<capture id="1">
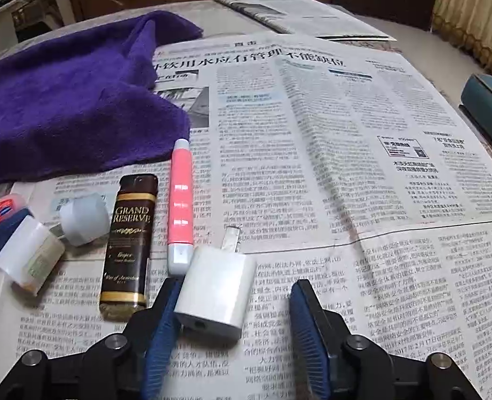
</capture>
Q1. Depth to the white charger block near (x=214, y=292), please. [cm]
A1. 9.9 centimeters

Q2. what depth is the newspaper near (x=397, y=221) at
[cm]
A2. 14.7 centimeters

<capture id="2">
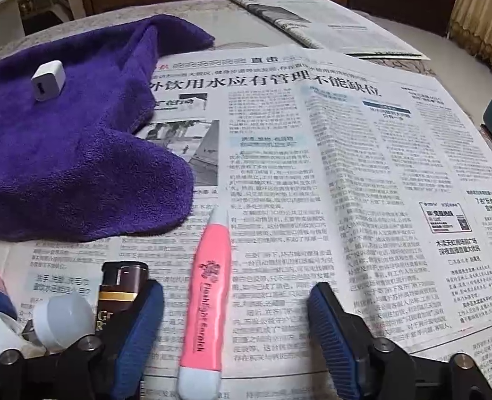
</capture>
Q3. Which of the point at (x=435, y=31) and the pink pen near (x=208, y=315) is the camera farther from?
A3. the point at (x=435, y=31)

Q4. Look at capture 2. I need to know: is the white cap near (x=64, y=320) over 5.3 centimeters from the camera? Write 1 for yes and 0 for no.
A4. 1

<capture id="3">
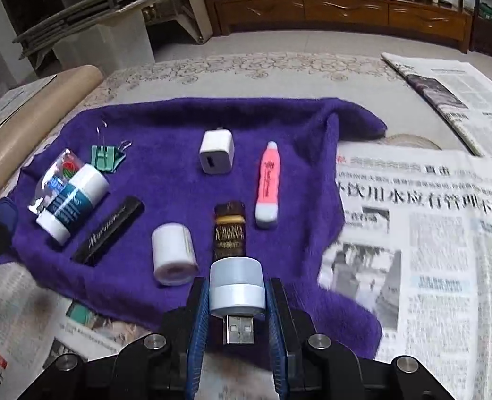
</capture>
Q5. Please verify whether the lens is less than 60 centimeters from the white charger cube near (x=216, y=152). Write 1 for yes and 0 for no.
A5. 1

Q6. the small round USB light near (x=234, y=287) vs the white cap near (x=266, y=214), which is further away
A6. the white cap

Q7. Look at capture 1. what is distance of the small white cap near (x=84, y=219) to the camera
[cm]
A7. 12.5 centimeters

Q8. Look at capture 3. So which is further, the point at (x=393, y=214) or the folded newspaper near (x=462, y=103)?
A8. the folded newspaper near (x=462, y=103)

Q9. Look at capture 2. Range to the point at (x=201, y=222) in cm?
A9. 14.4 centimeters

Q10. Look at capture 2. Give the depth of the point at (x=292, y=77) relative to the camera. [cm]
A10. 22.3 centimeters

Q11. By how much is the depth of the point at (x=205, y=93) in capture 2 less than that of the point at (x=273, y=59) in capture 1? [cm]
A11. 4.3 centimeters

